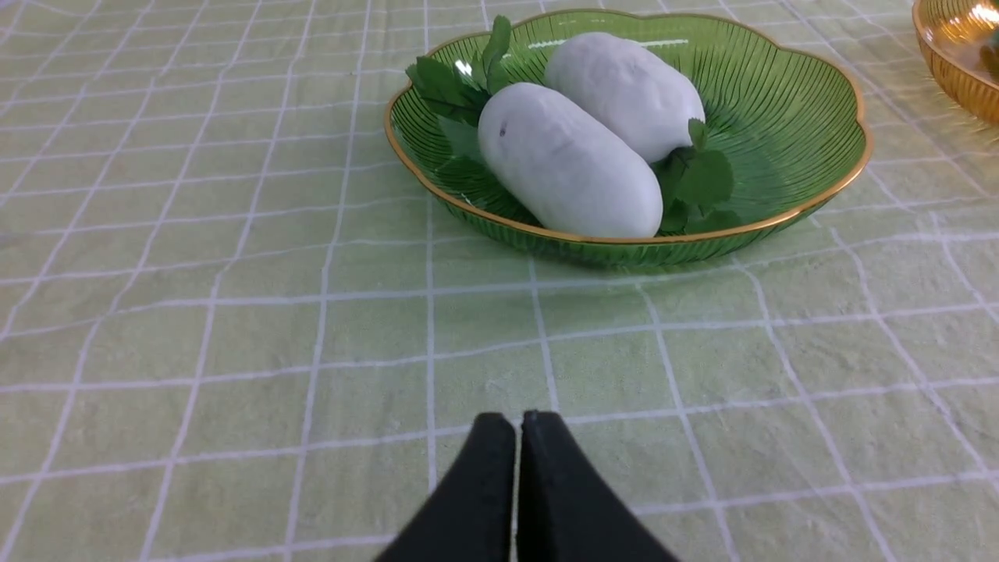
Question: What does the radish at pixel (x=570, y=170) measure across? I need it in m.
Answer: 0.053

